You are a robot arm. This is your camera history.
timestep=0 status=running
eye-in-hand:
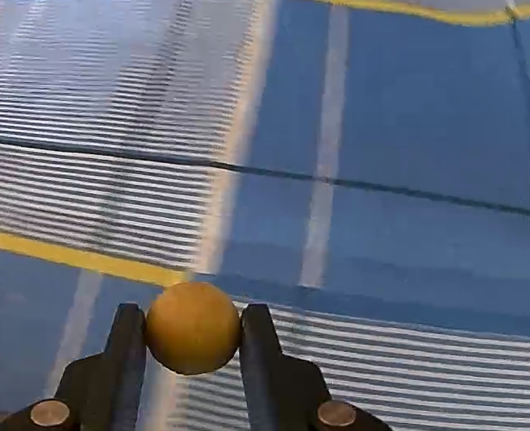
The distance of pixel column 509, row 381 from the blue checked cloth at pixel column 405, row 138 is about 4 inches.
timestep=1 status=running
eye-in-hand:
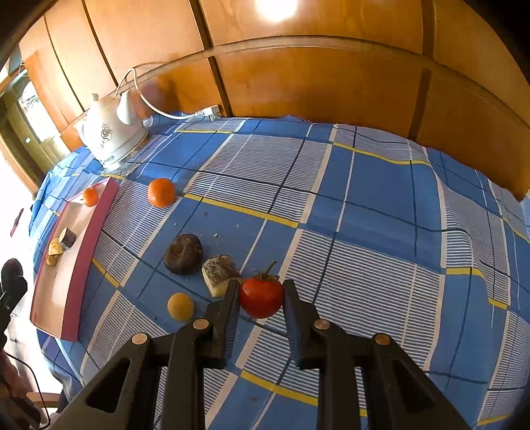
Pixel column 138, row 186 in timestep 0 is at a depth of 7 inches.
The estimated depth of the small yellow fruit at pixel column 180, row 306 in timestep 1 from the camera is 6 inches.
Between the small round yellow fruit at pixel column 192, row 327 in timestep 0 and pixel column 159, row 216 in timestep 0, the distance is 3 inches.
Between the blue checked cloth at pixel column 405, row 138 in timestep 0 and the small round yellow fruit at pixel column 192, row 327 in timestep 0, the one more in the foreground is the small round yellow fruit.
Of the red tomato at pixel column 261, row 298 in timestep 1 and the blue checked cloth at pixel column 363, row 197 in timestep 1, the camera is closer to the red tomato.
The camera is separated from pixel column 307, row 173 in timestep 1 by 10 inches.
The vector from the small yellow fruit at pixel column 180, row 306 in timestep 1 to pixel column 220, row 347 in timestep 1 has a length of 4 inches.
